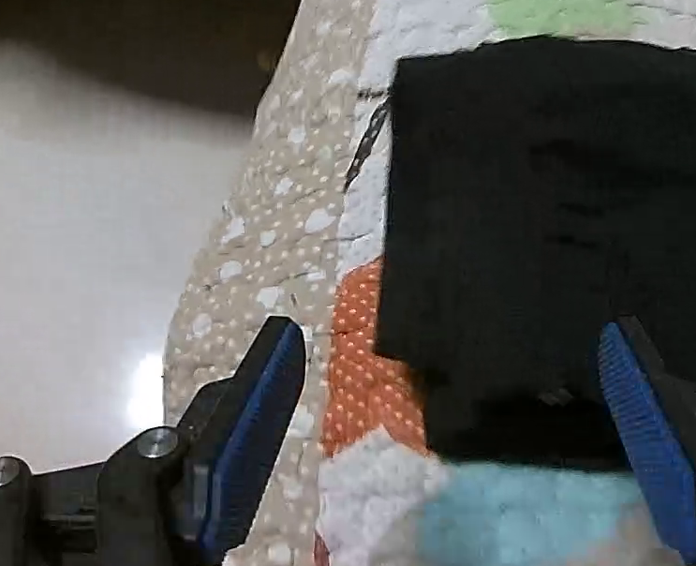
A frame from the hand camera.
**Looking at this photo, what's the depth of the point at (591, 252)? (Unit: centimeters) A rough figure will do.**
approximately 17 centimeters

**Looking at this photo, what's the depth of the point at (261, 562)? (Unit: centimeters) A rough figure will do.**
approximately 20 centimeters

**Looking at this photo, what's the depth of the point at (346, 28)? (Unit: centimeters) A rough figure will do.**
approximately 31 centimeters

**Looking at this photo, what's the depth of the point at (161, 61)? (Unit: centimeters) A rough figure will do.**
approximately 77 centimeters

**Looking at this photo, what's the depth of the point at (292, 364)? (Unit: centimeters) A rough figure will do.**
approximately 12 centimeters

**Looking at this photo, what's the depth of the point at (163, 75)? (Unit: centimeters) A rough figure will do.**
approximately 76 centimeters

